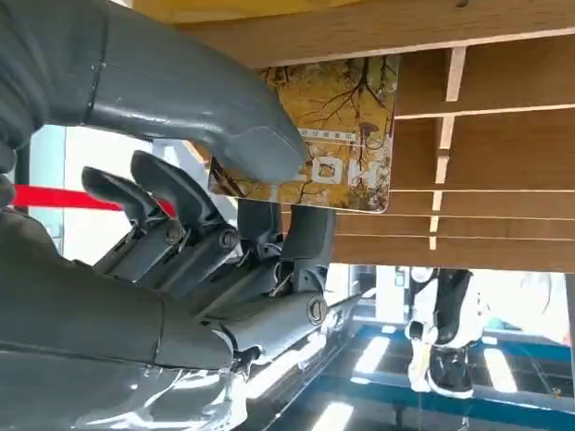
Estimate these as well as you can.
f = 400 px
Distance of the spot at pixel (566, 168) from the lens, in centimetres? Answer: Around 15.6 centimetres.
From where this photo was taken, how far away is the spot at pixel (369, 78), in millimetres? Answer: Somewhere near 125 millimetres.
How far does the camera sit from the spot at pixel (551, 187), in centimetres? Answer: Looks like 15.6 centimetres.
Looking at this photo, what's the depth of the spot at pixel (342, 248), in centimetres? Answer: Roughly 25.4 centimetres from the viewpoint.
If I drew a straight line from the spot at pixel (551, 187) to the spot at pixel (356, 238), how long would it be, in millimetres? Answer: roughly 116 millimetres
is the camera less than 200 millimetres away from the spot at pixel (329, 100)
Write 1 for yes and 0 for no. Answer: 1
